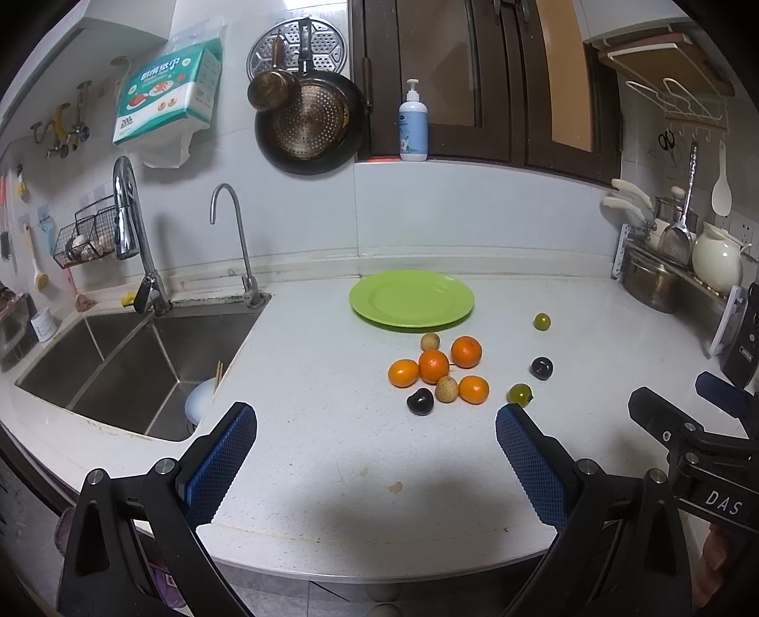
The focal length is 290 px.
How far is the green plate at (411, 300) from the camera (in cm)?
50.3
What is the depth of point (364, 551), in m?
0.17
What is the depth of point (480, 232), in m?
0.60
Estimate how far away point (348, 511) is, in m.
0.21
